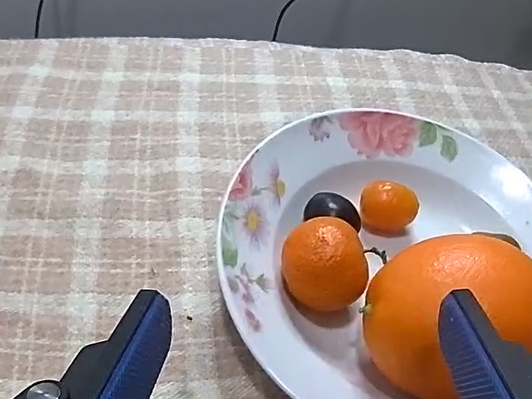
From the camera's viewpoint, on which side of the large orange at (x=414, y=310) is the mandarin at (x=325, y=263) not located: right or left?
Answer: right
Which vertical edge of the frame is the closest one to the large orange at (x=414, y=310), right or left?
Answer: right
